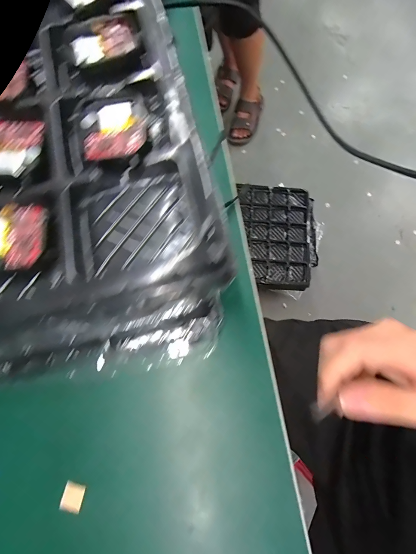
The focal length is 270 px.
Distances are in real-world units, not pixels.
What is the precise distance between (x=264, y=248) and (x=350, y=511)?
0.634m

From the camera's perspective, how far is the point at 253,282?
0.242m

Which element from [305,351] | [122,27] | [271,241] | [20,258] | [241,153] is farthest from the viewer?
[241,153]

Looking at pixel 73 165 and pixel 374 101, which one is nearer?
pixel 73 165

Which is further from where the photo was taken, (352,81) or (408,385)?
(352,81)

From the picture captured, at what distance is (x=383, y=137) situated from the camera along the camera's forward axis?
113.6cm

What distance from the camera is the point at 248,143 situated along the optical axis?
1143 millimetres

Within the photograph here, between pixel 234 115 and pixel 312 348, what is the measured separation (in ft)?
3.291

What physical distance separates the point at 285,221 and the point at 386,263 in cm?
44.8

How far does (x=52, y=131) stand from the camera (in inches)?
5.98

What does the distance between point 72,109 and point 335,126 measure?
137.8 centimetres

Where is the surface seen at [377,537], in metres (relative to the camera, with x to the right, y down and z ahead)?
(0.200, 0.307, 0.321)

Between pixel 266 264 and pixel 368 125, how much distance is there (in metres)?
0.872

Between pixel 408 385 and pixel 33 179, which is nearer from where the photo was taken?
pixel 33 179

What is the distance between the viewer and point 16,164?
15.1cm

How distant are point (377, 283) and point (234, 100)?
87.9cm

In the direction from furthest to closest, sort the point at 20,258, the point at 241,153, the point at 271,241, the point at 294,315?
the point at 241,153, the point at 294,315, the point at 271,241, the point at 20,258

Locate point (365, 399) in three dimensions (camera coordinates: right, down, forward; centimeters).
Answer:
(11.1, 8.6, 19.2)

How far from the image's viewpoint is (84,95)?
16.0 centimetres

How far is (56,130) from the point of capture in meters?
0.151

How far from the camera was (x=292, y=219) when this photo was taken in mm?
875

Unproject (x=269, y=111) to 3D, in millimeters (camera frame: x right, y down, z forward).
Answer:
(252, -679, 1121)

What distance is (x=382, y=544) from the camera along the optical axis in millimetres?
315
